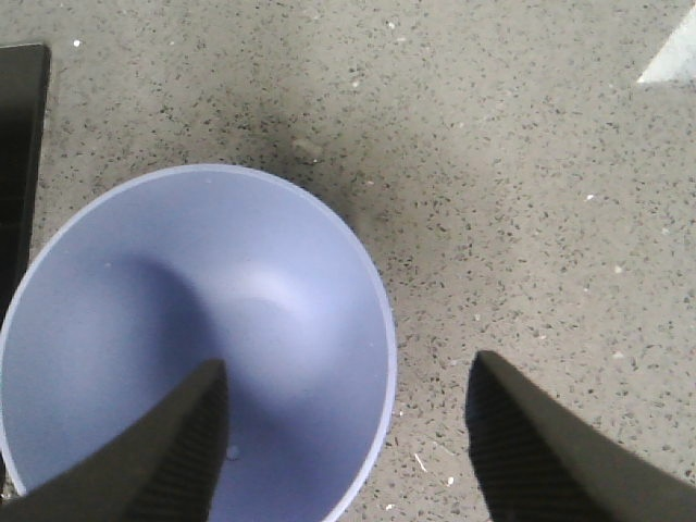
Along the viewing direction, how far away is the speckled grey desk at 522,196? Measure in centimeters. Around 26.8 centimeters.
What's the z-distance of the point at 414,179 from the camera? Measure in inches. Depth: 10.8 inches.
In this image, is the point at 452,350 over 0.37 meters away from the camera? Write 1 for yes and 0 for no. 0
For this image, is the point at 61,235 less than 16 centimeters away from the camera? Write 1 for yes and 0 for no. 0
